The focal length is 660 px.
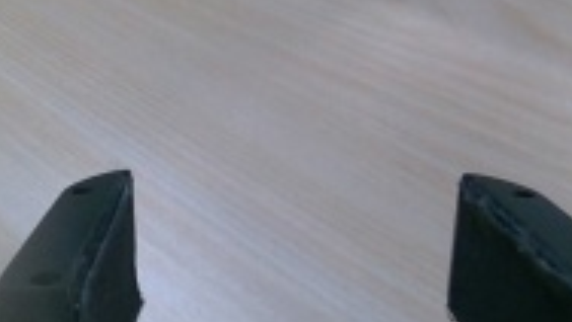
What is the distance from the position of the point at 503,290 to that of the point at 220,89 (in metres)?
0.120

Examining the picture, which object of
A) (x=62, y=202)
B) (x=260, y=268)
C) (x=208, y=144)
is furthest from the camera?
(x=208, y=144)

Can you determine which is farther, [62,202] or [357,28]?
[357,28]

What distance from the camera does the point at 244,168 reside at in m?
0.173

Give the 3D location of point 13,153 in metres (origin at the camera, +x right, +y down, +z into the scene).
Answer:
(-0.075, -0.002, 0.177)

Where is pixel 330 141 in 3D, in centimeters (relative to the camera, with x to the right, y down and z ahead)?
(1.1, -0.5, 17.9)

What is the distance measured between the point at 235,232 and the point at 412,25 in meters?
0.089

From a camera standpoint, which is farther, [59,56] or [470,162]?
[59,56]

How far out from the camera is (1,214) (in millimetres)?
165

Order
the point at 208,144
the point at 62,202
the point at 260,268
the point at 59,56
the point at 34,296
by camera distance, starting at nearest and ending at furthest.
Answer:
the point at 34,296
the point at 62,202
the point at 260,268
the point at 208,144
the point at 59,56

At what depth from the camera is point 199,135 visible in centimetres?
18.0

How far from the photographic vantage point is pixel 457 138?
179 millimetres

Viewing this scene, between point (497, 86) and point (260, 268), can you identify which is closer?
point (260, 268)

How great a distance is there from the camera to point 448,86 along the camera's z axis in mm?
190

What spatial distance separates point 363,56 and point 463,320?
114mm

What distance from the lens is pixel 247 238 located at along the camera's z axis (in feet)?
0.527

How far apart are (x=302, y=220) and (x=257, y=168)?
0.020 m

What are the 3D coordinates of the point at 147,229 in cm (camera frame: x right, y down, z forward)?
(-3.5, 1.7, 16.2)

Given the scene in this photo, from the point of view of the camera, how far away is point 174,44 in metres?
0.202

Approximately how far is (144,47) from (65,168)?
0.049 metres

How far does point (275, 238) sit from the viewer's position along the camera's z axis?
16.1 centimetres

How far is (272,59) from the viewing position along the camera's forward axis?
0.197m
